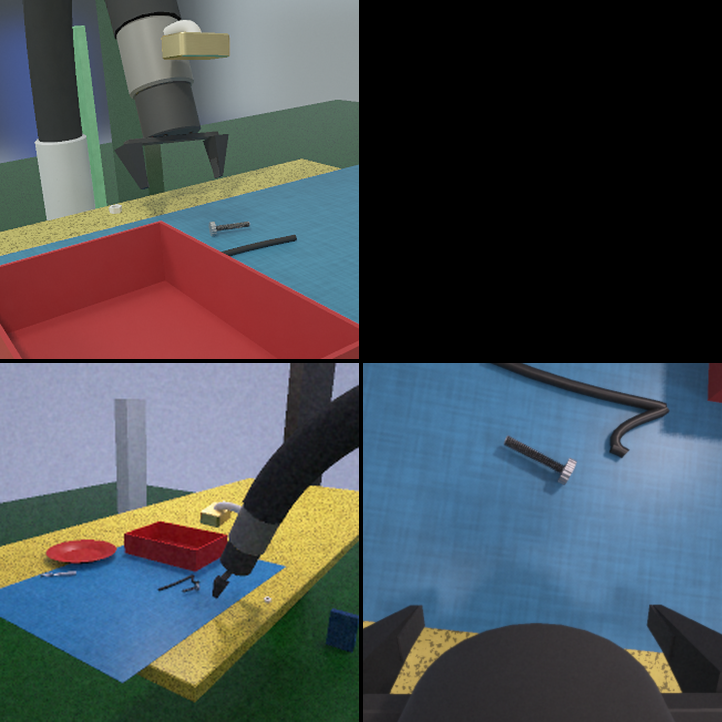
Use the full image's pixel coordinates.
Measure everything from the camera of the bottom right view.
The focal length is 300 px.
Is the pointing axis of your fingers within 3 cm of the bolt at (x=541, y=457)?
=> No
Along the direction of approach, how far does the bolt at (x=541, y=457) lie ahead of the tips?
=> 5.6 cm along the approach axis.
